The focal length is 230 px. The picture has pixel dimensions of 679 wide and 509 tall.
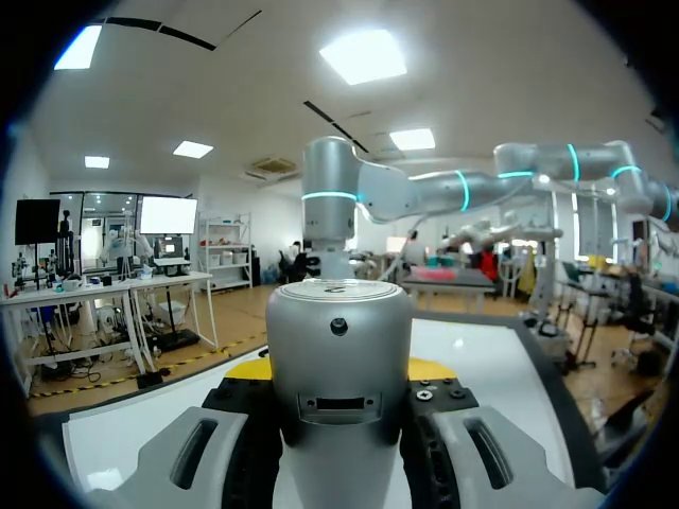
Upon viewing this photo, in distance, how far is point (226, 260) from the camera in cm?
437.7

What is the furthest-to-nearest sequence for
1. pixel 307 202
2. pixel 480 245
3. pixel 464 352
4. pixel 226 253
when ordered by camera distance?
1. pixel 226 253
2. pixel 480 245
3. pixel 464 352
4. pixel 307 202

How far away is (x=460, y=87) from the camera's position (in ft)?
5.03

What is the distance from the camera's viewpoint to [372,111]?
2.29 m

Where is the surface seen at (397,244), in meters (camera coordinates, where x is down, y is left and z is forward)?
(-0.408, -1.196, 5.021)

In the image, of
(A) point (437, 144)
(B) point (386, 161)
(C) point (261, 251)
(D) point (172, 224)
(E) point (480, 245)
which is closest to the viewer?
(E) point (480, 245)

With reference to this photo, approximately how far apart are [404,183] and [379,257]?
4.75 metres

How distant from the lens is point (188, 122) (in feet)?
6.49

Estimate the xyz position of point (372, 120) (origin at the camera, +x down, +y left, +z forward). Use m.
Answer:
(-1.852, -0.366, 2.495)

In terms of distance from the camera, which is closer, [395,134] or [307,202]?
[307,202]

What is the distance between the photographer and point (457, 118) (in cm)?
214.7

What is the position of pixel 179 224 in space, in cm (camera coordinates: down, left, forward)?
(-37.9, 163.8, 177.3)

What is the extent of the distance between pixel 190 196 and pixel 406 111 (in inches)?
187.74

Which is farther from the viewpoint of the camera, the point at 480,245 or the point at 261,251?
the point at 261,251

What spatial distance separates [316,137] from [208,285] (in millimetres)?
2572

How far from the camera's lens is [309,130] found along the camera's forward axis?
9.114 ft

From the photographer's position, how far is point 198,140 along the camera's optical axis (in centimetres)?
253.1

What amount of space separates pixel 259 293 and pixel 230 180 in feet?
8.95

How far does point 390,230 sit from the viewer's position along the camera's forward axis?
5.18m

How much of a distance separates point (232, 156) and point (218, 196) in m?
1.37

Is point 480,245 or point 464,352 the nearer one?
point 464,352

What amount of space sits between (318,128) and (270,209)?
128.43 inches

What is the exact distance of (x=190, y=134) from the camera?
7.469 feet
